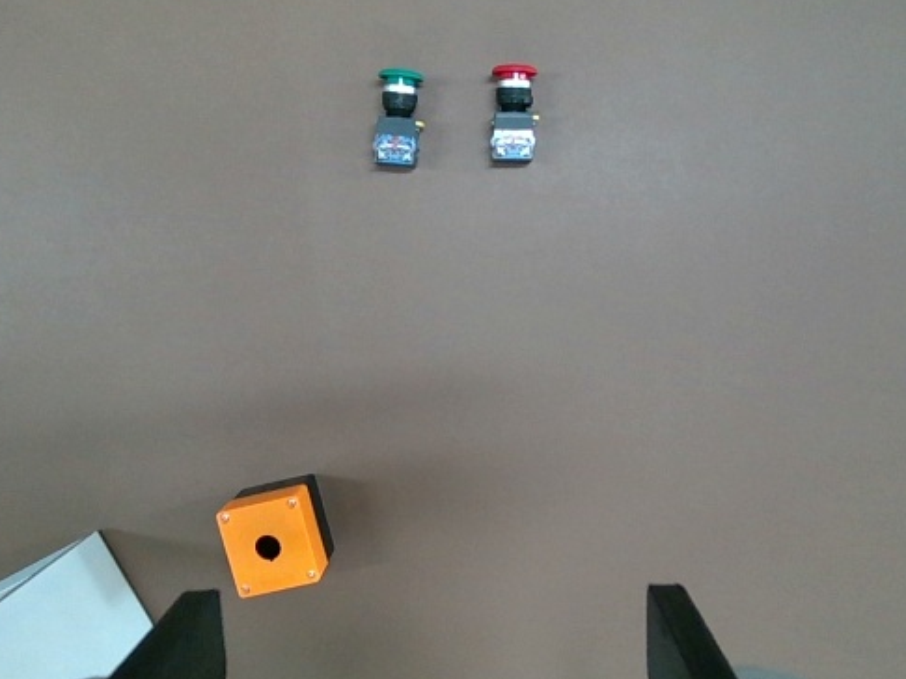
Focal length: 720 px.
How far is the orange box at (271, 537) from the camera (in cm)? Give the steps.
Real span ≈ 8.7 cm
Endpoints: (226, 550), (327, 523)
Apparent span = √((327 - 226)² + (550 - 523)²) = 105 px
Depth = focal length × real span / apparent span = 720 × 8.7 / 105 = 59.7 cm
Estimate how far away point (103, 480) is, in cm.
66.7
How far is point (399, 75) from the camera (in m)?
0.60
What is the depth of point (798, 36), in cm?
61.9
